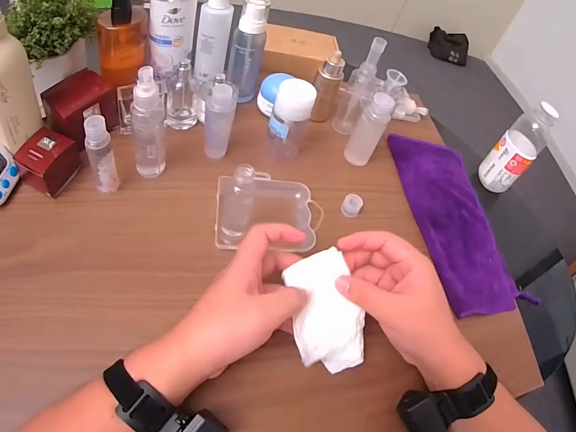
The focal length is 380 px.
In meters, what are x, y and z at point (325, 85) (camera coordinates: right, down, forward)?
(0.053, -0.190, 0.527)

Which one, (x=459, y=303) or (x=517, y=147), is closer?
(x=459, y=303)

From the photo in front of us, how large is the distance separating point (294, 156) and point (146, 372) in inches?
13.77

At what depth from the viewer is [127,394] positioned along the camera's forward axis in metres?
0.236

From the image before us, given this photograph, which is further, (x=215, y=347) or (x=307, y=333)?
(x=307, y=333)

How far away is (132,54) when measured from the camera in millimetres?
439

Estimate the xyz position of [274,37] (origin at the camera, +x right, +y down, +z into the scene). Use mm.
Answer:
(-30, -322, 632)

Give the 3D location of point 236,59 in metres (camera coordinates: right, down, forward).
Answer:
(-0.078, -0.228, 0.519)

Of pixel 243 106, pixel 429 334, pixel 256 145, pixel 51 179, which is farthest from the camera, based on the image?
pixel 243 106

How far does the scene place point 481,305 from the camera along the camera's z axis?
426 mm

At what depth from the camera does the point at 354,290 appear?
325 millimetres

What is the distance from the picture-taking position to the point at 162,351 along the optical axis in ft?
0.857

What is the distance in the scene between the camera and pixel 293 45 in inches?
24.72

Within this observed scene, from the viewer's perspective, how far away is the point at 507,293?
45.1 centimetres

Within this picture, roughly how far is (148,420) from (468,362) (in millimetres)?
275

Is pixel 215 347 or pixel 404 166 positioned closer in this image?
pixel 215 347

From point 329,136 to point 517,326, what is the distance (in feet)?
1.263

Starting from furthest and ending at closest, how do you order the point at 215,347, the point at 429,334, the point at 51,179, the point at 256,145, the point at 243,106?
the point at 243,106 > the point at 256,145 > the point at 51,179 > the point at 429,334 > the point at 215,347

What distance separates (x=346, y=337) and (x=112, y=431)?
219 millimetres

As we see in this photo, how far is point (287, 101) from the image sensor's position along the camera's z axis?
1.440ft

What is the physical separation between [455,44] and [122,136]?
2.695 meters

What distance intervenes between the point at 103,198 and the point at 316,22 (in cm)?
210.5

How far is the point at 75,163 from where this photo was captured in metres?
0.417
